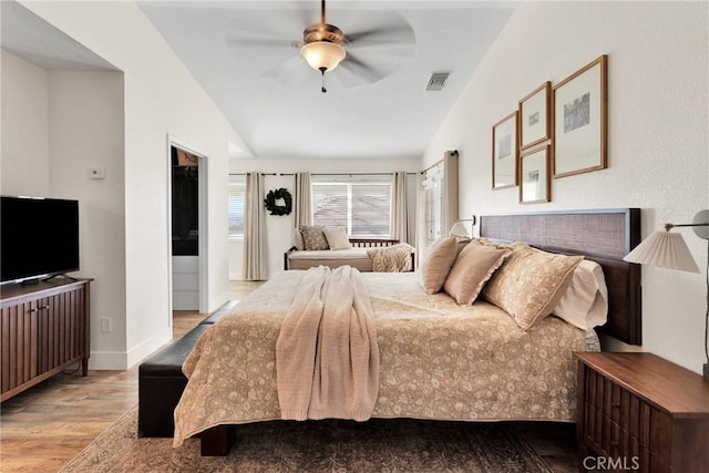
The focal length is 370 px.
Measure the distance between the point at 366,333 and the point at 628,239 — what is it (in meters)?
1.30

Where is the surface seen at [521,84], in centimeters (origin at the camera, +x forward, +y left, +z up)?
(292, -130, 118)

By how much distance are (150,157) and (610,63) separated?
3454 mm

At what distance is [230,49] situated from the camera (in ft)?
11.6

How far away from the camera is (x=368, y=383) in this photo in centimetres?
176

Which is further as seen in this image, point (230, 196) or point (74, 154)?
point (230, 196)

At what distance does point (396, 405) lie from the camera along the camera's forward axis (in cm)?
179

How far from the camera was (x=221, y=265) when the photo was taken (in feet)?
16.8

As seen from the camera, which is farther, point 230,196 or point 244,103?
point 230,196

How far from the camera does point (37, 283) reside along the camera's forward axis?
2.63 m

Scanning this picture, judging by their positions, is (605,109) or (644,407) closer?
(644,407)

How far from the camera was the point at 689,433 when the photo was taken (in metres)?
1.18

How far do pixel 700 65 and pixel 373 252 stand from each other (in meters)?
4.49

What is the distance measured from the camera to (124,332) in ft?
9.82

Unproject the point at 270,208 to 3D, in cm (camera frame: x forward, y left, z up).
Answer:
(716, 160, 53)

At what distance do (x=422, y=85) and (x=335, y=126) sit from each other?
5.41 ft

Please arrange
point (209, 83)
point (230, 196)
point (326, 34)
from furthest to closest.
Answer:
1. point (230, 196)
2. point (209, 83)
3. point (326, 34)

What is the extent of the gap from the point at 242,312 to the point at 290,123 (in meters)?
4.04

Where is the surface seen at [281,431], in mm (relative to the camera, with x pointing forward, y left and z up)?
(2084, 404, -1084)

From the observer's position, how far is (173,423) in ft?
6.68

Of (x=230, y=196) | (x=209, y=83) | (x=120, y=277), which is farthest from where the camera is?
(x=230, y=196)

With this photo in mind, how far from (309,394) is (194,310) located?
141 inches

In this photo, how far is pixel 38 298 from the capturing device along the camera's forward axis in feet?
7.88
